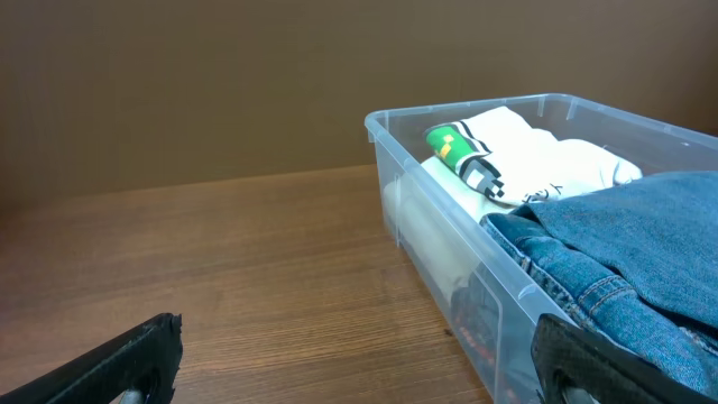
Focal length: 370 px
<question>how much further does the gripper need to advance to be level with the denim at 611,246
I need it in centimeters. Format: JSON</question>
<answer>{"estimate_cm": 11.3}</answer>
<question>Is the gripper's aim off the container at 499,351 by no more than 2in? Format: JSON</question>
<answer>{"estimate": false}</answer>
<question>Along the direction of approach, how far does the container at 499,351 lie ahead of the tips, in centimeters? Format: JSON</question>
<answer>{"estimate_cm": 8.5}</answer>
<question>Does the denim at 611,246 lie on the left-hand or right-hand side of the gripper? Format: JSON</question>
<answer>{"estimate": "right"}</answer>
